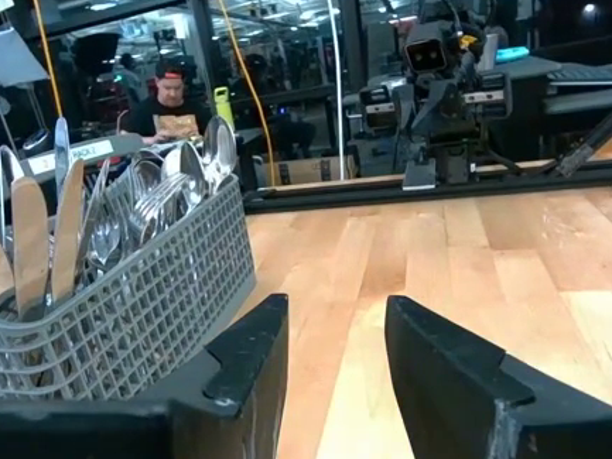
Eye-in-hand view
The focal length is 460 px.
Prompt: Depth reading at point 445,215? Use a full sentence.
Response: From the viewpoint of this photo, point 445,215 is 659 mm away.

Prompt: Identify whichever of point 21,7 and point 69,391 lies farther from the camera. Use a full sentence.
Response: Between point 21,7 and point 69,391, the object deeper in the scene is point 21,7.

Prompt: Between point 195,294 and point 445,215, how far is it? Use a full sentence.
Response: Taking depth into account, point 445,215 and point 195,294 are 391 mm apart.

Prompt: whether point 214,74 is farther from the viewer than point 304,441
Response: yes

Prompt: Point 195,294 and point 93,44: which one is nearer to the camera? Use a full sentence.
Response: In the comparison between point 195,294 and point 93,44, the closer to the camera is point 195,294.

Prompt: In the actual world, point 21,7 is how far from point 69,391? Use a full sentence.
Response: distance from point 21,7 to point 69,391 is roughly 4096 mm

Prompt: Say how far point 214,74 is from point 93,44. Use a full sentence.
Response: Measured in 3D, the distance from point 214,74 to point 93,44 is 980 mm.

